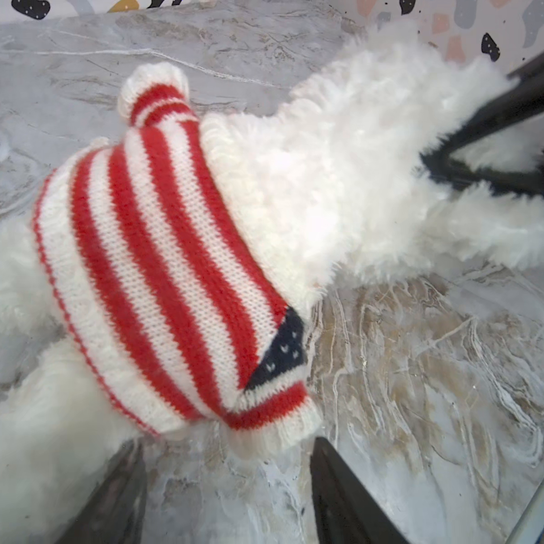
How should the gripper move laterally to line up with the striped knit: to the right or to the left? left
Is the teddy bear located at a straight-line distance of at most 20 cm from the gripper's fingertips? yes
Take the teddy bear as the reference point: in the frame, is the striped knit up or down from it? down
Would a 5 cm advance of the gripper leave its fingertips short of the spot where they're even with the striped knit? no
